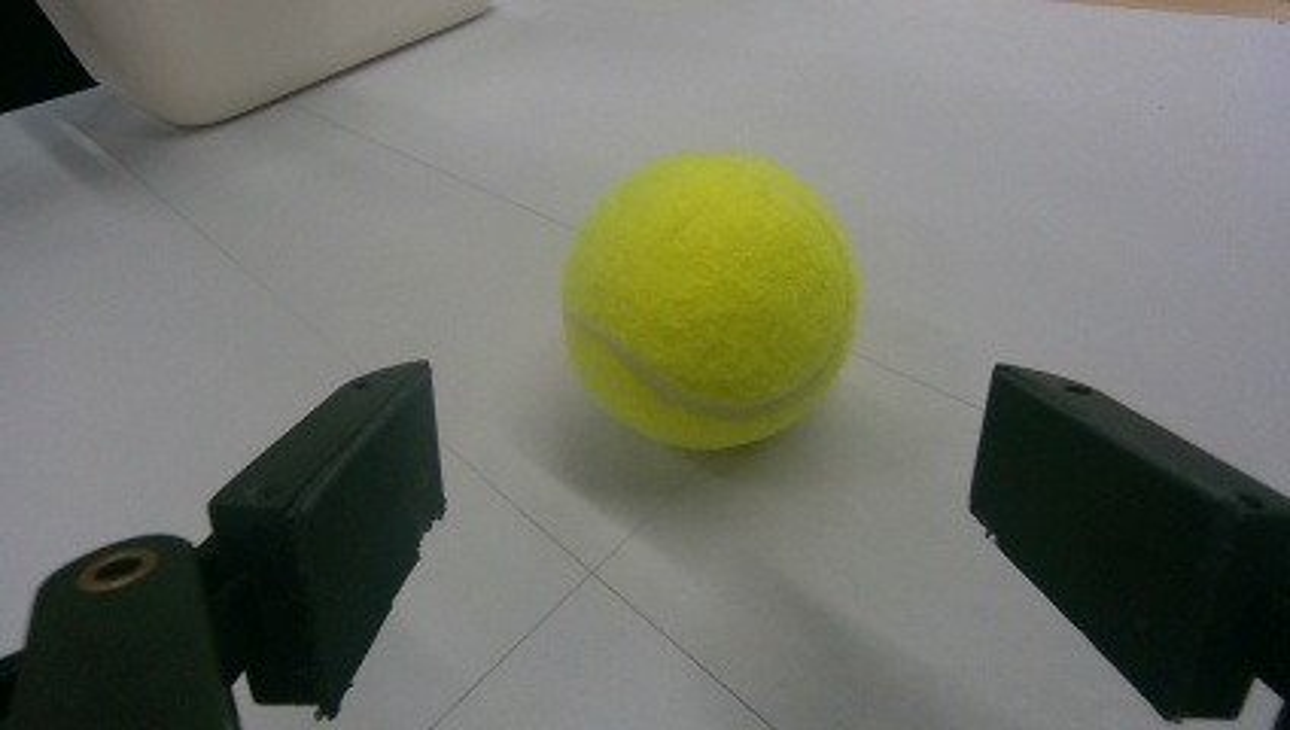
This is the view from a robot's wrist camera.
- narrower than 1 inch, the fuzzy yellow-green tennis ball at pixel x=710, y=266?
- nope
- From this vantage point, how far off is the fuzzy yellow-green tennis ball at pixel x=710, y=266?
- Estimated at 0.123 metres.
